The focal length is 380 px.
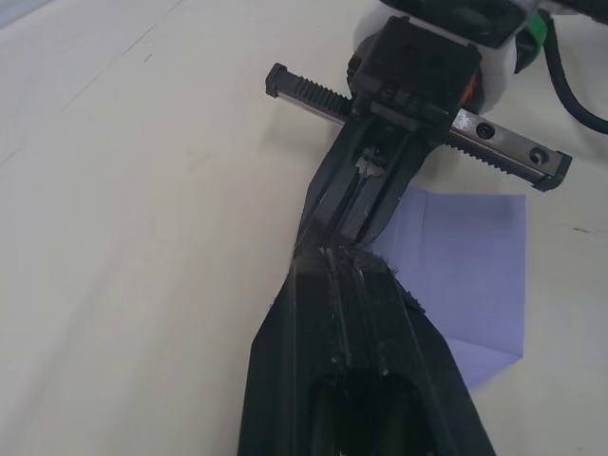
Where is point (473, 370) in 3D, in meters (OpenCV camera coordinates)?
(0.061, 0.051, 0.133)

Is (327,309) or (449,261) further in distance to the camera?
(449,261)

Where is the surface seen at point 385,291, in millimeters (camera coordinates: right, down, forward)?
(15, 12, 69)

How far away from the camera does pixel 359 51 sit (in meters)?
0.146

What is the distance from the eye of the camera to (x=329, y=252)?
8.1 cm

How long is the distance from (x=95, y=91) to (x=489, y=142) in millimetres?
272

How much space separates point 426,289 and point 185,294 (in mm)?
102

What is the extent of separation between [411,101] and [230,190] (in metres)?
0.106

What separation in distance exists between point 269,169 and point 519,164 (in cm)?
11.8

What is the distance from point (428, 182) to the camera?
0.605 feet

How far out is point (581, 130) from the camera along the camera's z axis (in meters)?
0.204

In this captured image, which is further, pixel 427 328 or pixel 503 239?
pixel 503 239

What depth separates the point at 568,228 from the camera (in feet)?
0.550

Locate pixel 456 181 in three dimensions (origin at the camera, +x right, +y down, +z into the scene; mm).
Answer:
(75, -22, 184)

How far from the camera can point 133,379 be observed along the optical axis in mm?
147

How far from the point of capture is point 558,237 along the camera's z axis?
0.166 m

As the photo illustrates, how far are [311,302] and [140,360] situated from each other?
115mm

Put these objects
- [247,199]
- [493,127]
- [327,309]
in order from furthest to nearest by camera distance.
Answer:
1. [247,199]
2. [493,127]
3. [327,309]

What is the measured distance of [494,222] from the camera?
166 mm

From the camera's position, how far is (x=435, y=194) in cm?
18.0

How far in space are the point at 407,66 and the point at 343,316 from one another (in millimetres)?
96

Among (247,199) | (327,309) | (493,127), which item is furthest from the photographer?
(247,199)
